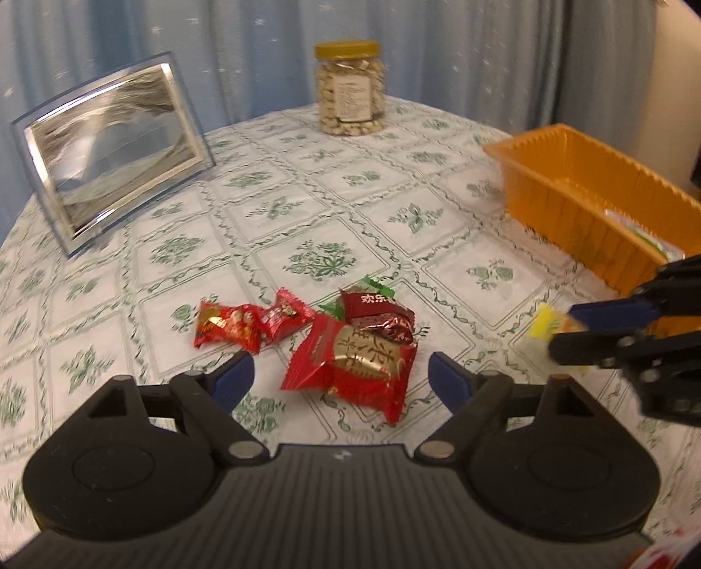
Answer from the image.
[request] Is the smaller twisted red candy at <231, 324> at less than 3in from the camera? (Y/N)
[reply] N
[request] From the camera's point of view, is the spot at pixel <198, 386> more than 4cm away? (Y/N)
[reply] Y
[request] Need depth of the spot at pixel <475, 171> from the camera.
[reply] 34.7cm
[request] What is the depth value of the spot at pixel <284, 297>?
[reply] 21.5cm
